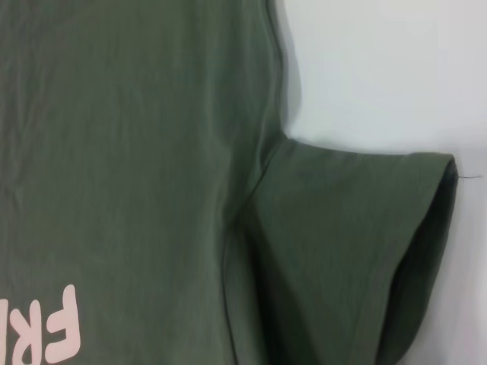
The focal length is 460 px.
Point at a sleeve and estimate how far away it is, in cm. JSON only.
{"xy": [347, 228], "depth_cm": 21.9}
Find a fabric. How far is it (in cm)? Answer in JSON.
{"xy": [175, 233], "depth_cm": 27.5}
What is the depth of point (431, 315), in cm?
19.4
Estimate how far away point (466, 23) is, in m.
0.215
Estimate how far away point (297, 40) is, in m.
0.263
